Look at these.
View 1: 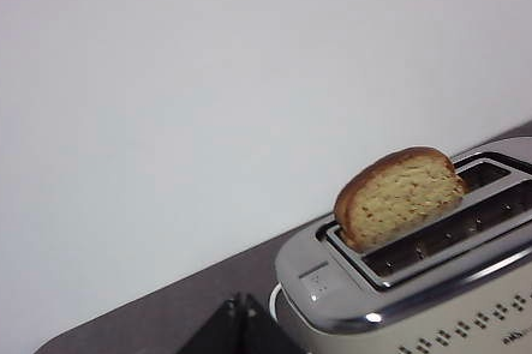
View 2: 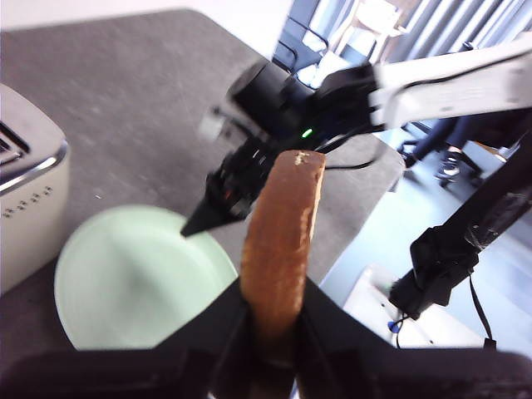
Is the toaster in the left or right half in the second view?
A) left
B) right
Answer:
A) left
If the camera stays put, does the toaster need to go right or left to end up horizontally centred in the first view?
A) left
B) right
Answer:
A) left
